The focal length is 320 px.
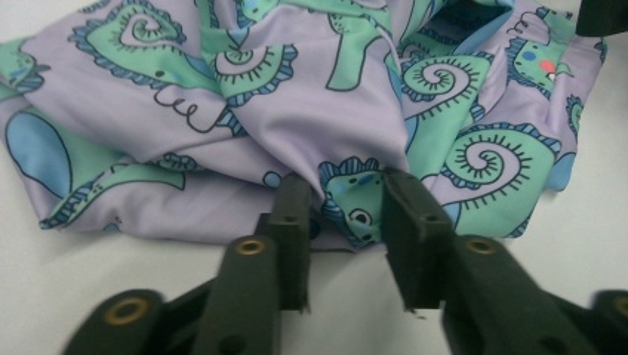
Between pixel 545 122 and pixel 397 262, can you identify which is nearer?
pixel 397 262

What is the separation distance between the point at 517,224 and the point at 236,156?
0.324ft

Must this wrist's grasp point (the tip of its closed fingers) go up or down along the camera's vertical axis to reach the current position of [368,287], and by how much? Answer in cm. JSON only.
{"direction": "down", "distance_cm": 3.0}

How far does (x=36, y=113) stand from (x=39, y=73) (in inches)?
0.55

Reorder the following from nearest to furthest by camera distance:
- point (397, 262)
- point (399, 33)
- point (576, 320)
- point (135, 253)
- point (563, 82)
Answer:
point (576, 320), point (397, 262), point (135, 253), point (399, 33), point (563, 82)

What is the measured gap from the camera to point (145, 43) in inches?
4.29

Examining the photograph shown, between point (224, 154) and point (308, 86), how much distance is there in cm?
3.1

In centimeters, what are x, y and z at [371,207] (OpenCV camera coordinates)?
(1.6, 0.9, 9.3)

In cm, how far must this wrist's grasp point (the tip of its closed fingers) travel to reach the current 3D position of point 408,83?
5.1

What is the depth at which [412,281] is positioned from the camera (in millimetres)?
73

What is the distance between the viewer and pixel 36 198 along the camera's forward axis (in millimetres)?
101

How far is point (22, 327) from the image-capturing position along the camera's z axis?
0.296ft

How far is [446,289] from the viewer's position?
70 millimetres

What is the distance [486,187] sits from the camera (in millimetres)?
111

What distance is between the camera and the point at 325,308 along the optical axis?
10.4 centimetres

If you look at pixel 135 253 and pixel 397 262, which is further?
pixel 135 253

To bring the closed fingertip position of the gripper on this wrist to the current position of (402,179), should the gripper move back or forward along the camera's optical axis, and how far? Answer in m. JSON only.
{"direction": "back", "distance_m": 0.025}

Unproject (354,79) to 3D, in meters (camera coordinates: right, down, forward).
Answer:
(0.012, -0.029, 0.093)

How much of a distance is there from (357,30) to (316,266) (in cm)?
7.8

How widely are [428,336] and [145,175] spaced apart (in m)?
0.109

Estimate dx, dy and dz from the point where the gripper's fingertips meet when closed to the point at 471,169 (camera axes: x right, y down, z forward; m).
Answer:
(0.046, -0.010, 0.000)

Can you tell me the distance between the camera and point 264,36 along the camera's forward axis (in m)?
0.101

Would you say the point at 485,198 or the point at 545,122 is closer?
the point at 485,198

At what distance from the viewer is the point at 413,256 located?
7.3 centimetres

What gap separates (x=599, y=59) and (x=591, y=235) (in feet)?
0.344

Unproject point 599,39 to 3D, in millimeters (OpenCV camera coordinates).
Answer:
(158, -77, 178)

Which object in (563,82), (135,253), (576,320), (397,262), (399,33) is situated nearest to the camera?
(576,320)
